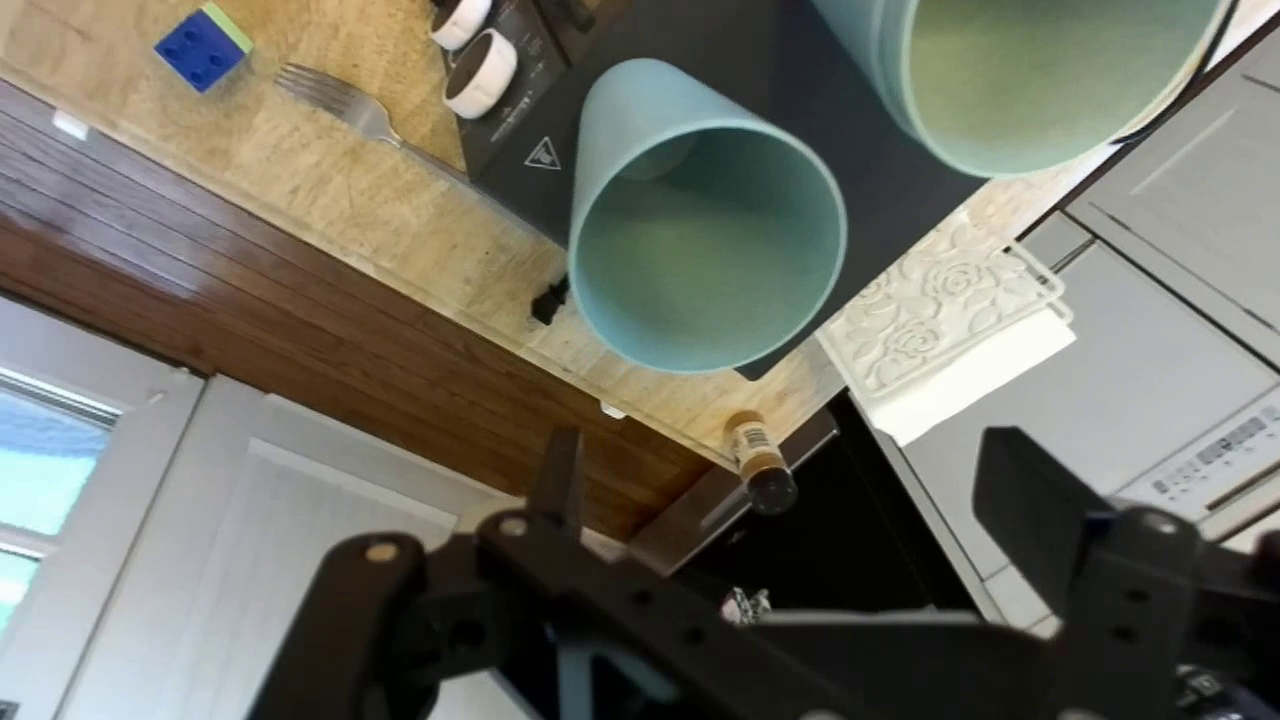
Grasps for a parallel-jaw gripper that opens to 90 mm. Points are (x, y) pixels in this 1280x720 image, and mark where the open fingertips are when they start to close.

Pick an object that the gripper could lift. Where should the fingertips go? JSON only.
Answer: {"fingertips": [[281, 97], [324, 58]]}

